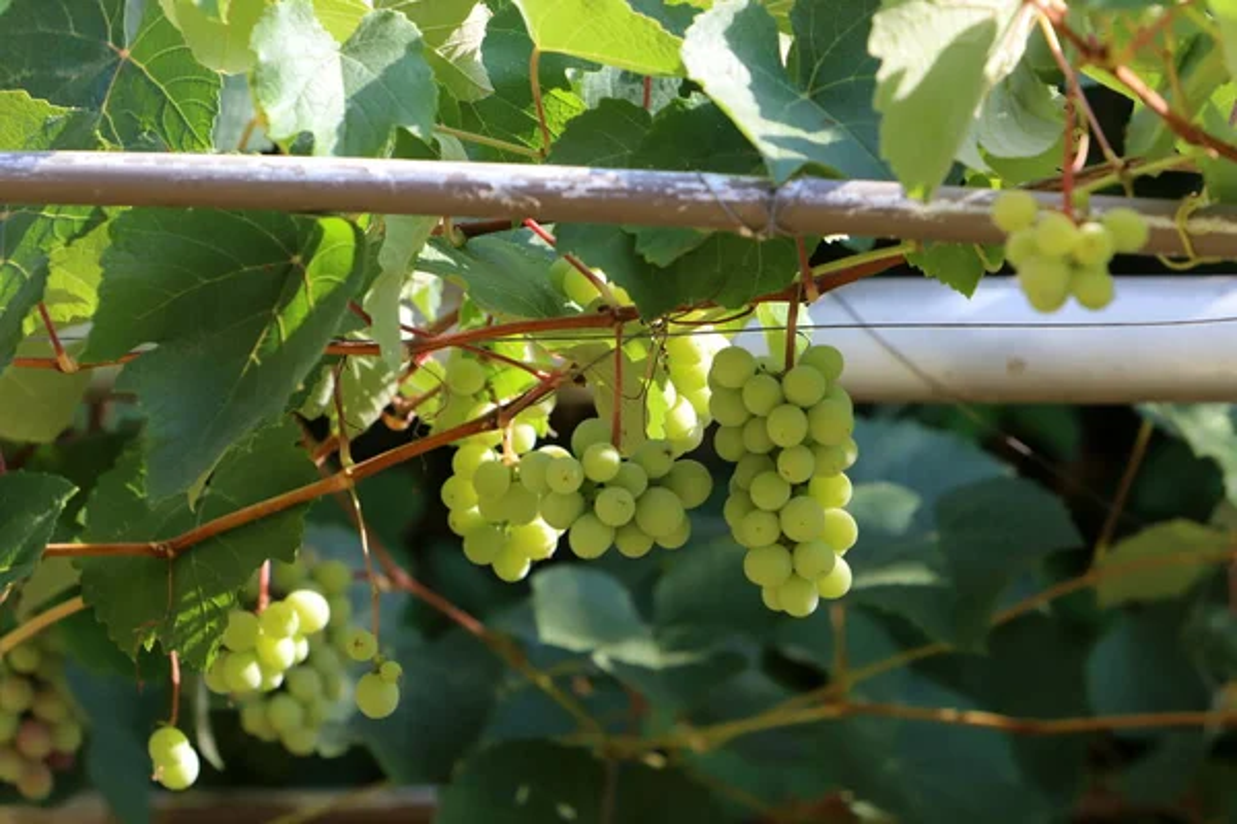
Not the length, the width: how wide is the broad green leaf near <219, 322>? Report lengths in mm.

Something like 133 millimeters.

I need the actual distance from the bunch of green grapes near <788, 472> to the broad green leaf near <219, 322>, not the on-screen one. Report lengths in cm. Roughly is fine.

Just about 26 centimeters.

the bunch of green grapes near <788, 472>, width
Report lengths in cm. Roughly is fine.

It's about 5 centimeters across.

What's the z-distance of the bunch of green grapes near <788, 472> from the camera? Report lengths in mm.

1027 millimeters, roughly.

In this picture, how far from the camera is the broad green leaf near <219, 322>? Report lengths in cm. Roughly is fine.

It's about 108 centimeters away.

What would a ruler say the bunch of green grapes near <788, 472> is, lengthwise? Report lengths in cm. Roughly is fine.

It's about 11 centimeters long.

